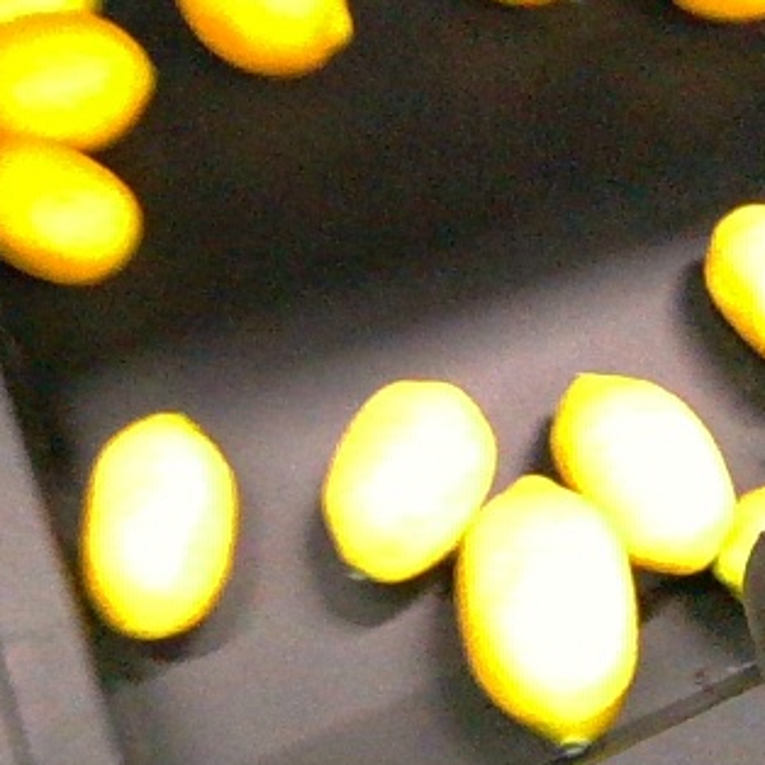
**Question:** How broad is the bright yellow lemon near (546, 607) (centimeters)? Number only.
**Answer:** 5.9

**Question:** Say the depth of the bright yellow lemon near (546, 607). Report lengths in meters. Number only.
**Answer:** 0.305

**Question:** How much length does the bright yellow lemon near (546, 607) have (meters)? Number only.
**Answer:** 0.088

